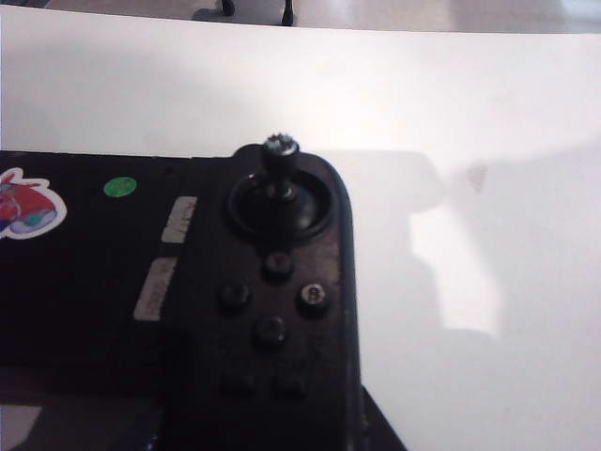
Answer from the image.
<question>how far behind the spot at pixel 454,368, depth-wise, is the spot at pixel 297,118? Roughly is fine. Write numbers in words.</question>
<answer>seven centimetres</answer>
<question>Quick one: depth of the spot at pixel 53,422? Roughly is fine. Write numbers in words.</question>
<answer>twelve centimetres</answer>
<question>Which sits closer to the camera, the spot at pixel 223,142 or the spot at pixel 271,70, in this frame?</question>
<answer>the spot at pixel 223,142</answer>
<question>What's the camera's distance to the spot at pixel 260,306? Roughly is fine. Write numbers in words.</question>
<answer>ten centimetres</answer>
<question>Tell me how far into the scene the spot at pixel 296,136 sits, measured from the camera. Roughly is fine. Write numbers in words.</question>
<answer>twenty centimetres</answer>
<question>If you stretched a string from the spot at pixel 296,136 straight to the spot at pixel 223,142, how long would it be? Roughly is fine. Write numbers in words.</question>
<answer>three centimetres</answer>
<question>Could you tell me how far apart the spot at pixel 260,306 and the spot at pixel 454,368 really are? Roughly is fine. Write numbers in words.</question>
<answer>seven centimetres</answer>
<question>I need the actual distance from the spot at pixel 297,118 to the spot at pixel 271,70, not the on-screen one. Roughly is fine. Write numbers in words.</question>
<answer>four centimetres</answer>
